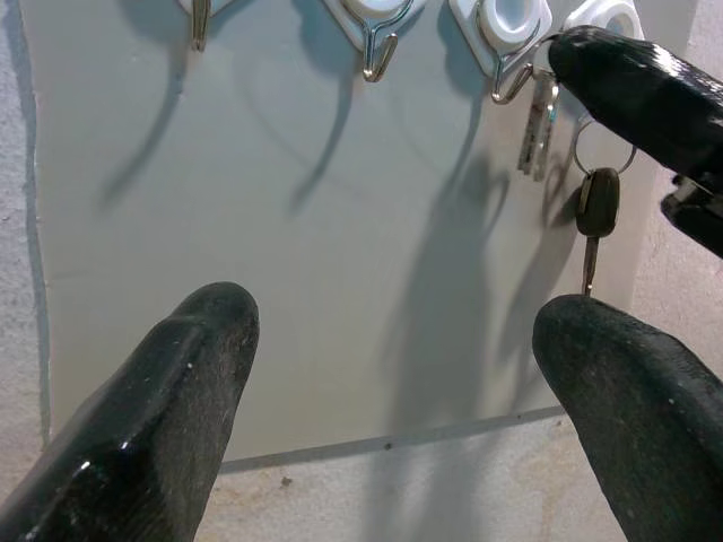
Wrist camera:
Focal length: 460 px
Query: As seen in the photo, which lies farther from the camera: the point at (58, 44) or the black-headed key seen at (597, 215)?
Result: The black-headed key seen at (597, 215)
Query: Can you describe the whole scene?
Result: A pale board on a light, rough wall has a row of metal hooks with white bases along the top. Keys hang toward the right, one of them on a metal ring. Dark gripper fingers reach in from the sides, and shadows fall across the board.
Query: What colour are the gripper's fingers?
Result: Black
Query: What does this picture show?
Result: Black gripper fingers are in front of a pale board with a row of hooks, where keys hang on the right side.
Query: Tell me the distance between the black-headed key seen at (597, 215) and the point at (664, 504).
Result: 0.187 m
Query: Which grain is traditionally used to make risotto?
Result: Rice
